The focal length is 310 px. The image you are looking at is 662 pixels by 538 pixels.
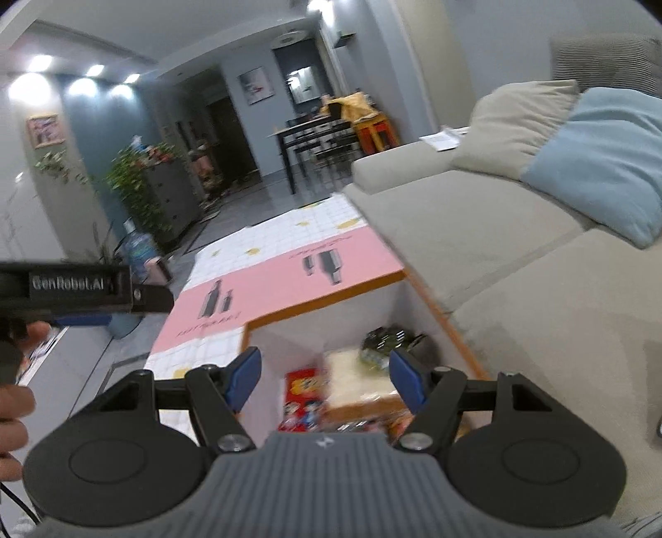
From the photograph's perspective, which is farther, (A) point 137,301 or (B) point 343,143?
(B) point 343,143

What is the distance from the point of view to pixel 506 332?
0.37 m

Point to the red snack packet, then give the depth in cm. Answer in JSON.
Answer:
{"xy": [303, 397], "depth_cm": 35.3}

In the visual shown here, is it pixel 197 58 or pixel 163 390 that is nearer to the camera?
pixel 163 390

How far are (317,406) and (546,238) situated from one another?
1.698ft

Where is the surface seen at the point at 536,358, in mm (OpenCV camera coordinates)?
(257, 95, 310)

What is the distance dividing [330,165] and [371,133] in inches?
66.66

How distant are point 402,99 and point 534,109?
6.293 feet

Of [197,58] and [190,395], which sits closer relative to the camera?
[190,395]

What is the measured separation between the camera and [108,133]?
2509mm

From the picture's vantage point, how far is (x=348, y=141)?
3442mm

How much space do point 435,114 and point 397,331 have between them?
2.65 m

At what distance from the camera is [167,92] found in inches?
164.21

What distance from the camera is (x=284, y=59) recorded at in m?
4.33

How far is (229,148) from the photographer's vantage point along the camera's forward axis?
17.516 ft

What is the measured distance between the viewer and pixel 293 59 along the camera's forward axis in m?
4.35

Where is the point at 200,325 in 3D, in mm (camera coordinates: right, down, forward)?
(-279, 96, 643)

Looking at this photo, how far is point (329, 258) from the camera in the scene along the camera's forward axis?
2.389ft
